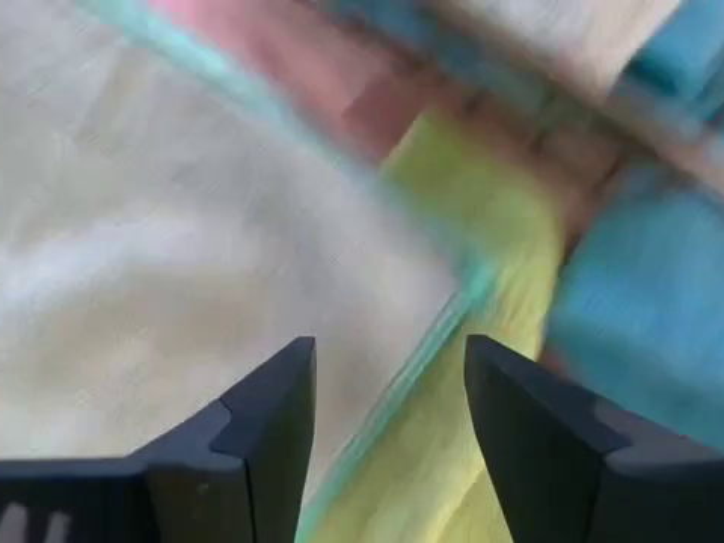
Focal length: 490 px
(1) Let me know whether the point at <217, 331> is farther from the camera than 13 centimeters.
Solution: Yes
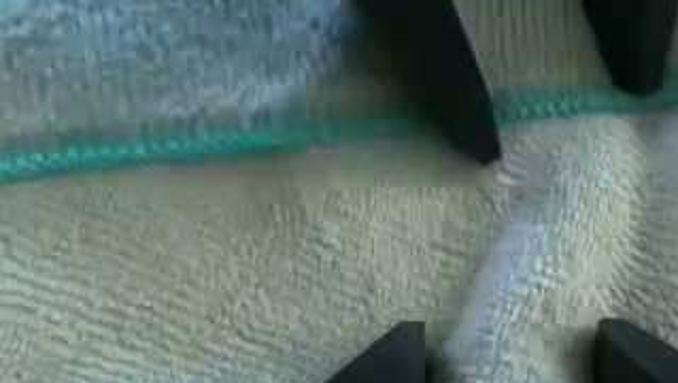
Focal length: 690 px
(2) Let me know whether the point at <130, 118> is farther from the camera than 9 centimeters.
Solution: Yes
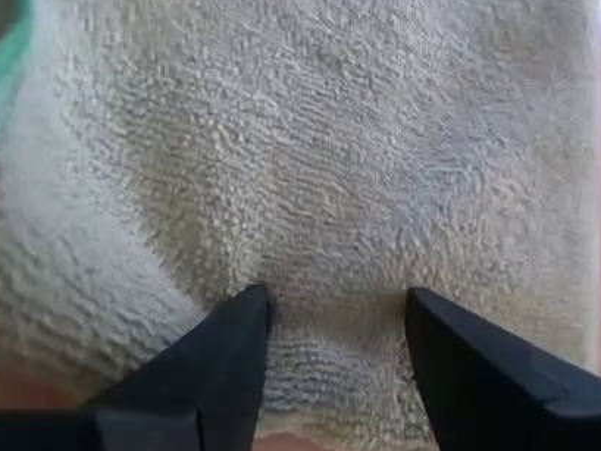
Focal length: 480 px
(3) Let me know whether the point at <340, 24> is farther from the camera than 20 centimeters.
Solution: No
